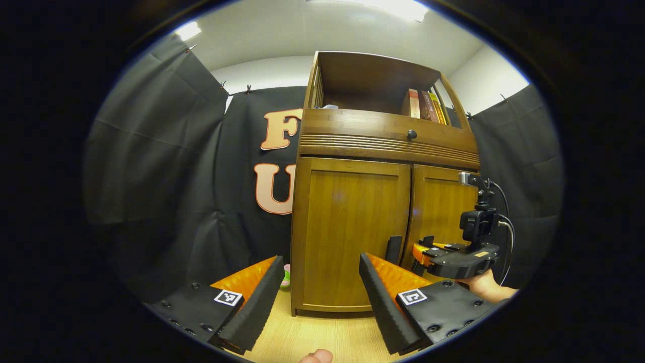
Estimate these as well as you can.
Question: At which pixel can you see the drawer, and how far away, in cm?
Answer: column 388, row 136, 36.6 centimetres

Question: Determine whether the point at column 398, row 79 or the point at column 331, row 231 is closer to the camera.
Answer: The point at column 331, row 231

